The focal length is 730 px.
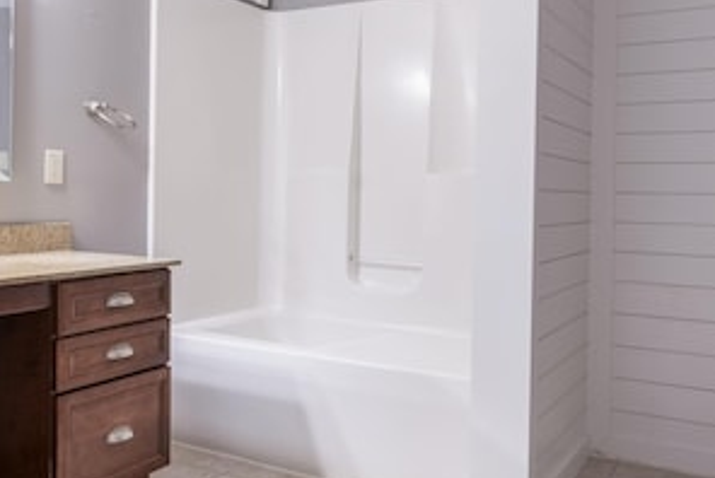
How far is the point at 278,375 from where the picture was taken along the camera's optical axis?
2.66m

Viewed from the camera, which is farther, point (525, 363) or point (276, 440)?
point (276, 440)

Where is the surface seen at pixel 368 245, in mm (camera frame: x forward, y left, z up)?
(3444, -49, -22)

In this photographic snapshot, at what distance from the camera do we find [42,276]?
77.0 inches

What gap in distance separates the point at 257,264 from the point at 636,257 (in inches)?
69.6

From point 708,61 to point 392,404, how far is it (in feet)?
5.57

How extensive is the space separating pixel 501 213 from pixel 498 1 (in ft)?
2.07

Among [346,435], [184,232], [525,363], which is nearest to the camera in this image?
[525,363]

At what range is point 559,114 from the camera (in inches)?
93.6

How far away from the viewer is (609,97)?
9.32 feet

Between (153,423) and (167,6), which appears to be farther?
(167,6)

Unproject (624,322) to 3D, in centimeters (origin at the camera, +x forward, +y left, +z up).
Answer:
(289, -104, -32)

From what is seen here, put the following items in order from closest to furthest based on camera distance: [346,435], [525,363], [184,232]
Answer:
[525,363]
[346,435]
[184,232]

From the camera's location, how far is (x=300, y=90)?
11.7ft

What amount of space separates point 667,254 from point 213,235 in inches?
75.5

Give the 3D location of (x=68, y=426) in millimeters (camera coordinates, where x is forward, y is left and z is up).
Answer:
(2074, 812, -521)

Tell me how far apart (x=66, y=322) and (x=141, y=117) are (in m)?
1.13

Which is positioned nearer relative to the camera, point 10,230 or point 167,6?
point 10,230

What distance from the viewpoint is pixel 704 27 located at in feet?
8.80

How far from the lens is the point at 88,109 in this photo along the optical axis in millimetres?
2657

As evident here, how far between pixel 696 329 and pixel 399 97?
1.56 meters

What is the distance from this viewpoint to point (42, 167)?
250 cm

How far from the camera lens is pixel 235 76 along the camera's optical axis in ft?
11.2
